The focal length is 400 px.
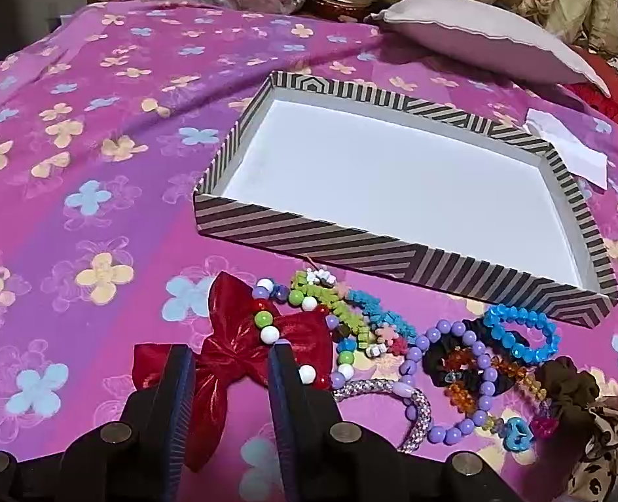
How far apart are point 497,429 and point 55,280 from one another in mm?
296

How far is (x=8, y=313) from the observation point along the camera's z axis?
0.20m

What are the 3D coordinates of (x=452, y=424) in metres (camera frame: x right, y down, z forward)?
(0.086, 0.097, 0.206)

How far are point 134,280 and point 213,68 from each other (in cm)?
36.3

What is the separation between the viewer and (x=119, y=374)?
19.7 cm

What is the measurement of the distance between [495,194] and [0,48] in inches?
58.96

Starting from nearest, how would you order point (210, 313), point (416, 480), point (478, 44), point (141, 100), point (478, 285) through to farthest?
point (416, 480) < point (210, 313) < point (478, 285) < point (141, 100) < point (478, 44)

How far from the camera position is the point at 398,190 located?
34.2cm

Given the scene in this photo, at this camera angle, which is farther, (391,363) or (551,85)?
(551,85)

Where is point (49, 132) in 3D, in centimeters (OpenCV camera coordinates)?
(-25.0, -12.0, 32.4)

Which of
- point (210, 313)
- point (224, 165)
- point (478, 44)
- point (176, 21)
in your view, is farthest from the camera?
point (176, 21)

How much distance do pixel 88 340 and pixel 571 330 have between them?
1.130 feet

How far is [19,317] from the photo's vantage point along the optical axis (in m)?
0.20

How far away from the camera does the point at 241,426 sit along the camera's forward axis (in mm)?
191

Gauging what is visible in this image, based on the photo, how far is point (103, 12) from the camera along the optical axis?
23.65 inches

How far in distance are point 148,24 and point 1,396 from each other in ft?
2.15

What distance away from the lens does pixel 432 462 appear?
0.08m

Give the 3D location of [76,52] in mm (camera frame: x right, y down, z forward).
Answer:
(-357, -325, 509)

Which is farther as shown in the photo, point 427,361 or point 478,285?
point 478,285

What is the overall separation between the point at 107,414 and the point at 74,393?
0.077 feet

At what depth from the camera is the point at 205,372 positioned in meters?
0.19

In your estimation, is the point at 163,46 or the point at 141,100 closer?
the point at 141,100

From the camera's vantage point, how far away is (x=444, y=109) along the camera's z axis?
40.1 centimetres
